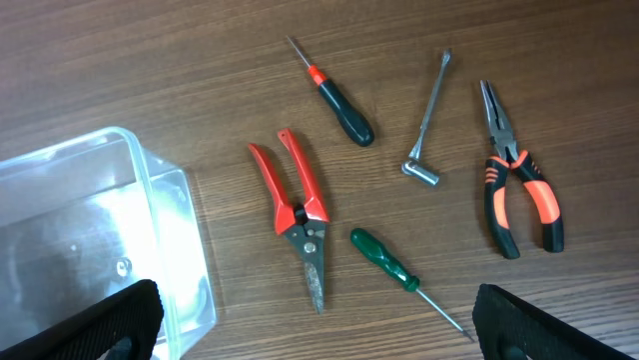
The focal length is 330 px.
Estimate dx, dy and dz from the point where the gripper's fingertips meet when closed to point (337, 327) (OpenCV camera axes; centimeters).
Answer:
(2.0, 10.0, 19.8)

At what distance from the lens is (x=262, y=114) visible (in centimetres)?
33.6

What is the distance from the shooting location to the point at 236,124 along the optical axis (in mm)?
337

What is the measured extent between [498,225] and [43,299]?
446mm

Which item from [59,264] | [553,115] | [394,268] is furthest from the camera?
[59,264]

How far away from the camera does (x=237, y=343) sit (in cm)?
30.0

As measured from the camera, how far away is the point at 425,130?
31.4 cm

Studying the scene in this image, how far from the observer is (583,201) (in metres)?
0.29

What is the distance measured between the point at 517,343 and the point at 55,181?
430mm

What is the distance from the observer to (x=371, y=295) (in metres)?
0.29

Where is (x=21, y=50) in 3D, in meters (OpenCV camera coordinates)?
(-0.351, -0.153, 0.383)

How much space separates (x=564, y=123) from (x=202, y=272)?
1.226 feet

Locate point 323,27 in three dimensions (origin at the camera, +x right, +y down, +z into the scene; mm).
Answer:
(8, -162, 346)

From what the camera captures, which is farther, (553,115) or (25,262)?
(25,262)

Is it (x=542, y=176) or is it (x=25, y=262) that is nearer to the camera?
(x=542, y=176)

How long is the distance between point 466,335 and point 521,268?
7.7 cm

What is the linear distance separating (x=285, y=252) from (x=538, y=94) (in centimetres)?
28.7

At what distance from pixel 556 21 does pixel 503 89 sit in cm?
9.0

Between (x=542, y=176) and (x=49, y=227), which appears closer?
(x=542, y=176)

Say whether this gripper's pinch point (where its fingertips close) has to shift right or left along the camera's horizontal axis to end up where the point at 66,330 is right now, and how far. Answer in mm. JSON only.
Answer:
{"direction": "left", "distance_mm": 49}

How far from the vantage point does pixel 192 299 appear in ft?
1.02

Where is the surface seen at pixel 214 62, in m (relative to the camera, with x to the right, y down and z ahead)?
(-0.112, -0.127, 0.353)

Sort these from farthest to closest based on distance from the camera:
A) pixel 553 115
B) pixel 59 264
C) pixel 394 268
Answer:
pixel 59 264 > pixel 553 115 > pixel 394 268

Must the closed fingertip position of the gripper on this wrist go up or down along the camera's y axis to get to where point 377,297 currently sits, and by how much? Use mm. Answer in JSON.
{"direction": "down", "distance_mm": 73}

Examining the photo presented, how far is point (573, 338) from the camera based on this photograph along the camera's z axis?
63 millimetres

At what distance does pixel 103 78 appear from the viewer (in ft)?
1.20

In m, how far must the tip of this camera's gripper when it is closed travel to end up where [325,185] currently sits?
0.22
